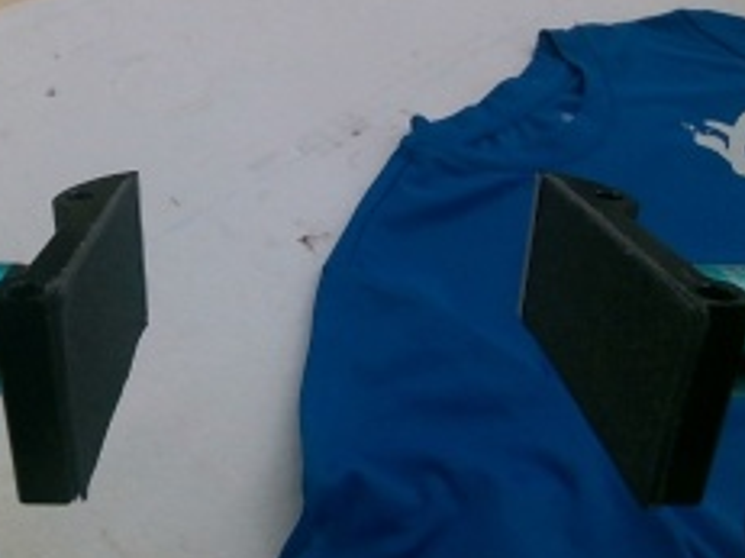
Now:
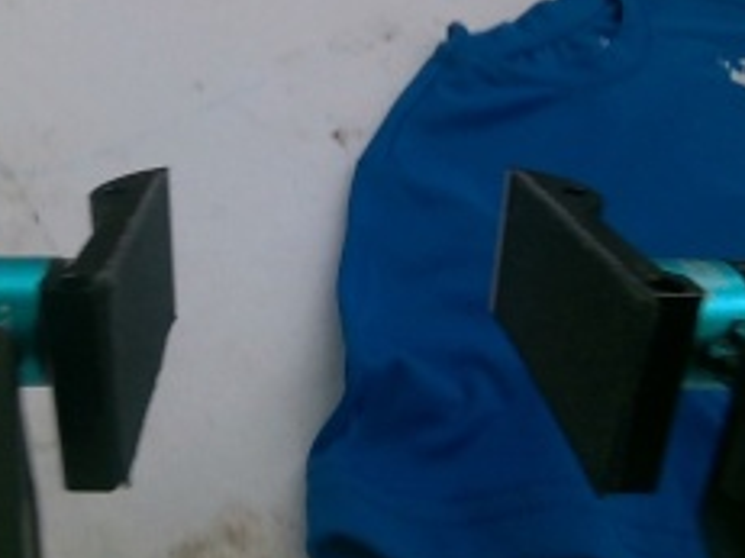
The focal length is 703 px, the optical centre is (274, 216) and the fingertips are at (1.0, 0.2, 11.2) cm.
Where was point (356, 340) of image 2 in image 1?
[315, 454]
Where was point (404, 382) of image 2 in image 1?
[362, 493]
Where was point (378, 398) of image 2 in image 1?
[337, 512]
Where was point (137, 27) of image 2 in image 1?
[117, 146]
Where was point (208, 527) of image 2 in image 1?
out of view
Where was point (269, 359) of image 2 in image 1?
[238, 475]
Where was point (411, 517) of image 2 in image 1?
out of view
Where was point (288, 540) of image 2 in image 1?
out of view
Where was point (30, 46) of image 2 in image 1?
[19, 176]
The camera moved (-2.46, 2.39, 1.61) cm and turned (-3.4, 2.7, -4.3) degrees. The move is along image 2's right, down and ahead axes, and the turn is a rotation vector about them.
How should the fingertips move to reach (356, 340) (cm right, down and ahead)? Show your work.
In image 1: (315, 454)
Lens distortion: small
Corrected for the turn = (315, 454) rotated by (3.4, -2.7, 4.3) degrees = (265, 409)
Parallax in x = 265 - 356 = -91 px
Pixels from centre = 265 - 274 = -9 px
Depth = (focal length * move right - pixels from centre * move ahead) / parallax = (703 * (-2.46) - (-9) * 1.61) / (-91) = (-1729.38 - (-14.49)) / (-91) = -1714.89 / (-91) = 18.8 cm
Right of the camera = (x - centre x) * depth / focal length = (356 - 274) * 18.8 / 703 = 2.2 cm
Down from the camera = (y - centre y) * depth / focal length = (340 - 216) * 18.8 / 703 = 3.3 cm
Offset = (right, down, depth) - fingertips = (2.2, 3.3, 18.8) - (1.0, 0.2, 11.2) = (1.2, 3.1, 7.6) cm
If I closed now, would that point be between the fingertips? no
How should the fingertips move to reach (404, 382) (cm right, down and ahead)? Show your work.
In image 1: (362, 493)
Lens distortion: small
Corrected for the turn = (362, 493) rotated by (3.4, -2.7, 4.3) degrees = (308, 449)
Parallax in x = 308 - 404 = -96 px
Pixels from centre = 308 - 274 = 34 px
Depth = (focal length * move right - pixels from centre * move ahead) / parallax = (703 * (-2.46) - 34 * 1.61) / (-96) = (-1729.38 - 54.74) / (-96) = -1784.12 / (-96) = 18.6 cm
Right of the camera = (x - centre x) * depth / focal length = (404 - 274) * 18.6 / 703 = 3.4 cm
Down from the camera = (y - centre y) * depth / focal length = (382 - 216) * 18.6 / 703 = 4.4 cm
Offset = (right, down, depth) - fingertips = (3.4, 4.4, 18.6) - (1.0, 0.2, 11.2) = (2.4, 4.2, 7.4) cm
If I closed now, would that point be between the fingertips? no
